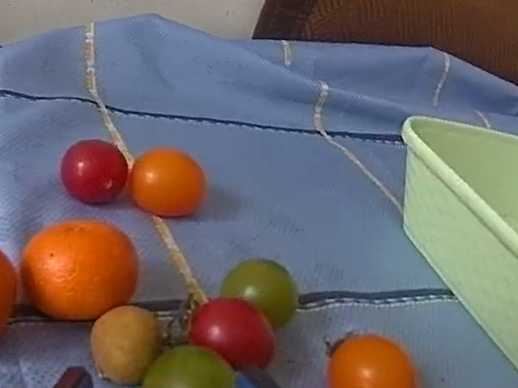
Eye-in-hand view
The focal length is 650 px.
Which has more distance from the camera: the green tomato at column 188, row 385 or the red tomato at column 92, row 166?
red tomato
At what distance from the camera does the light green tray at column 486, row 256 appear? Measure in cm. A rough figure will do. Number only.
26
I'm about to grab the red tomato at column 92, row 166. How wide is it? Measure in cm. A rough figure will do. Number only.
3
